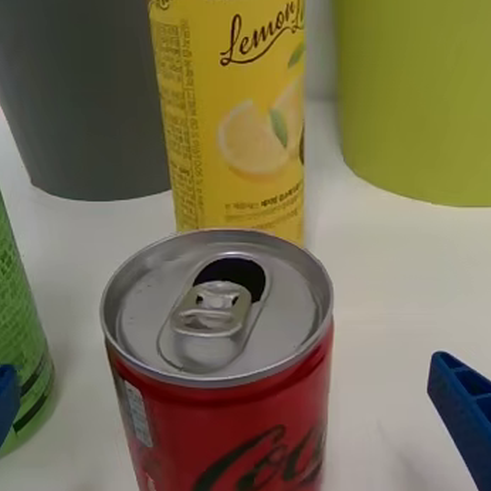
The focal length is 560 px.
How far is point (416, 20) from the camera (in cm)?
30.0
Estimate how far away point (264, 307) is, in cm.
12.3
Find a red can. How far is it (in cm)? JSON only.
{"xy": [220, 373], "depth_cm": 10.6}
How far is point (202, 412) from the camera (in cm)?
10.8
